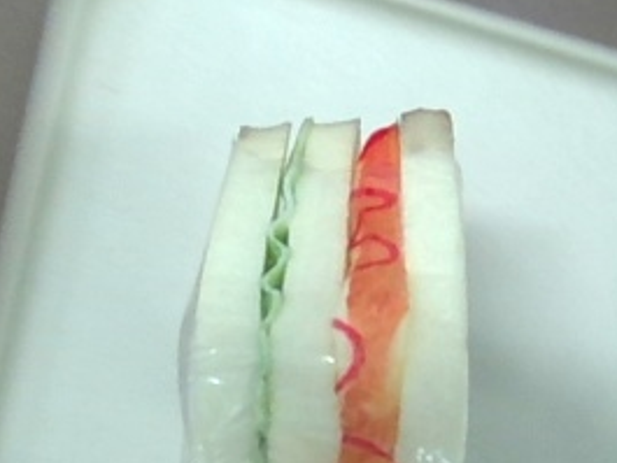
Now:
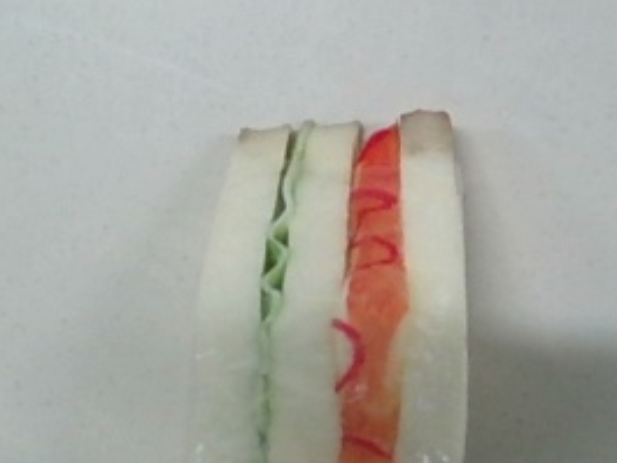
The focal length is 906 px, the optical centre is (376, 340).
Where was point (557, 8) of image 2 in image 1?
out of view
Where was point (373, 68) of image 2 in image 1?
out of view
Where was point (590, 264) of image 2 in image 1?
out of view
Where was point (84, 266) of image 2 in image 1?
hidden
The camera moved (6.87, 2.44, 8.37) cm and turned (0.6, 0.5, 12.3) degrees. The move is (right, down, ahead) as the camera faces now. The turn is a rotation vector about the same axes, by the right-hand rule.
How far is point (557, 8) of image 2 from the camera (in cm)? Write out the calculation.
Same point in image 1: out of view, so can't triangulate
Depth ~ 20.0 cm
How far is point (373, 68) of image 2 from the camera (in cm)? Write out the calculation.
Same point in image 1: out of view, so can't triangulate
Depth ~ 20.3 cm
